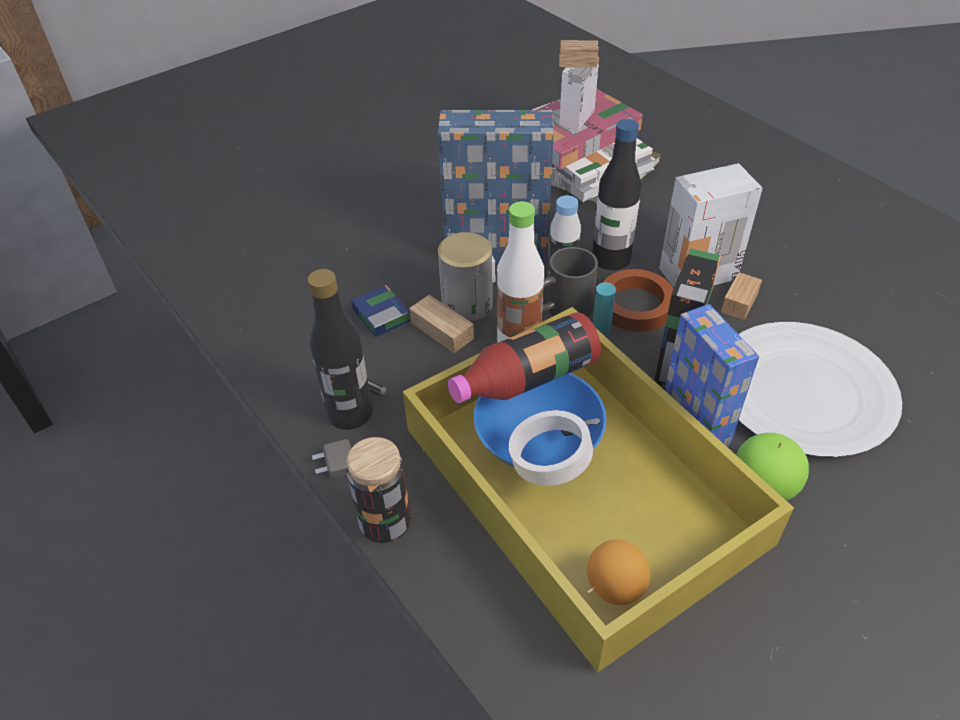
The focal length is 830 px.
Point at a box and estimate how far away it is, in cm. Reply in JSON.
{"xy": [495, 172], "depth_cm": 115.9}
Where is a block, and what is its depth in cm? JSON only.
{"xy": [578, 53], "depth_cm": 130.6}
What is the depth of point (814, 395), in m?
1.081
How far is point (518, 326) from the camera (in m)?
1.095
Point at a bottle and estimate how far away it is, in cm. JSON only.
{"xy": [338, 356], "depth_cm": 96.5}
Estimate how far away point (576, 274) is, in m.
1.204
